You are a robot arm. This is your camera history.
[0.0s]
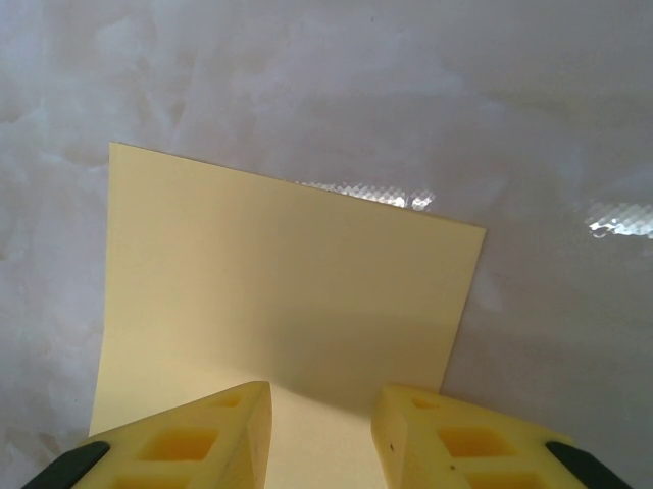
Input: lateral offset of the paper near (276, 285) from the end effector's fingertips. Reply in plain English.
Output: Estimate: 1.2 cm left.
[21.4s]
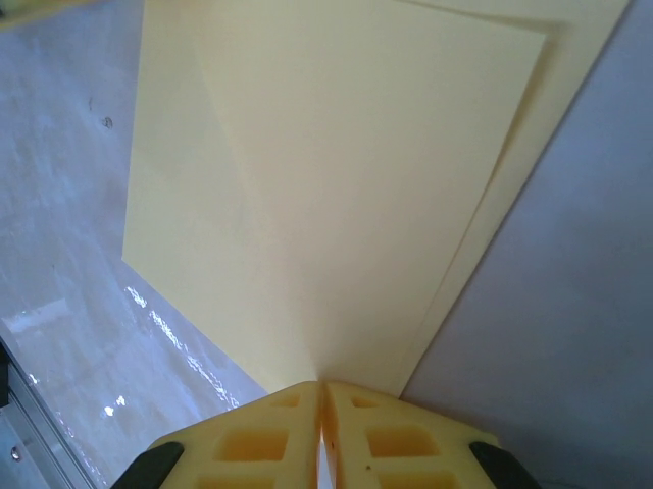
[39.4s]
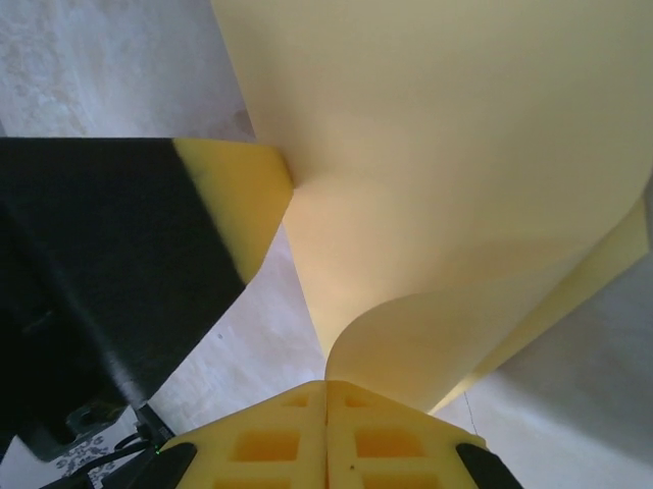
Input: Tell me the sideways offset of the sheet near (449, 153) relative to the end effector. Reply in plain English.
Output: Something like 2.4 cm right.
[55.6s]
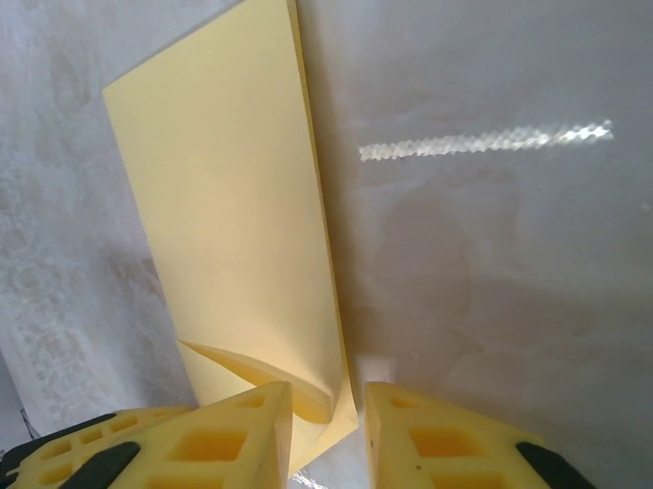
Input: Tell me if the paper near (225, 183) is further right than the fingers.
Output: nope
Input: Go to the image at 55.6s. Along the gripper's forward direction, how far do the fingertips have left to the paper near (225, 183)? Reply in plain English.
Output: 4.0 cm or so.
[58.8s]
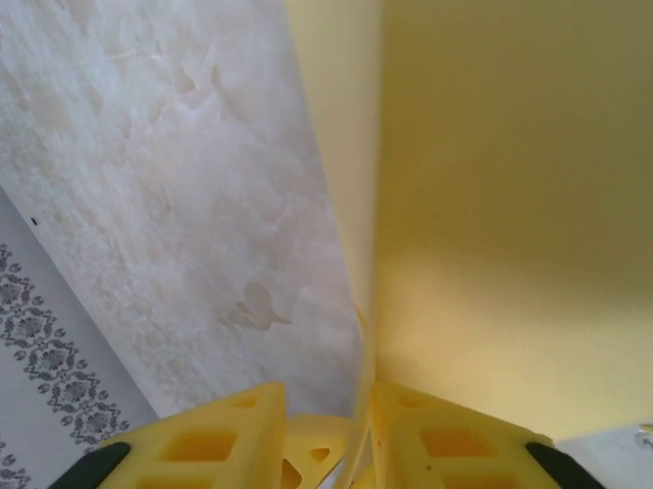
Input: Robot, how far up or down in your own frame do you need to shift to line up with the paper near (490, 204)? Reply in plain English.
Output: A correction of 4.1 cm up.
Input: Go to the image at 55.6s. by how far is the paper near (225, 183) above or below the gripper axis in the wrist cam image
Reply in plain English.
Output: Go 4.0 cm up.
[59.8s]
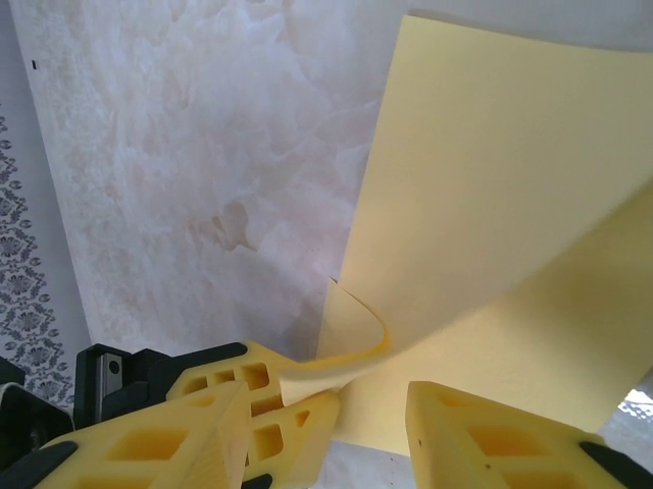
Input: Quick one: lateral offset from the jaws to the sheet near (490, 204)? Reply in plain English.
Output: 4.4 cm right.
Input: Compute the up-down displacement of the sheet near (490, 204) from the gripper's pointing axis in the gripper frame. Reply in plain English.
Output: Looks like 3.6 cm up.
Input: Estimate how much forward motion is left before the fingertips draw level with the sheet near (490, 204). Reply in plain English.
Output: 3.4 cm more.
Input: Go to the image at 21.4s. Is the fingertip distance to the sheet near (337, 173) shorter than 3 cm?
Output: nope
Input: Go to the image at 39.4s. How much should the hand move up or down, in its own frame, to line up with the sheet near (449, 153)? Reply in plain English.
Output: Go 5.5 cm up.
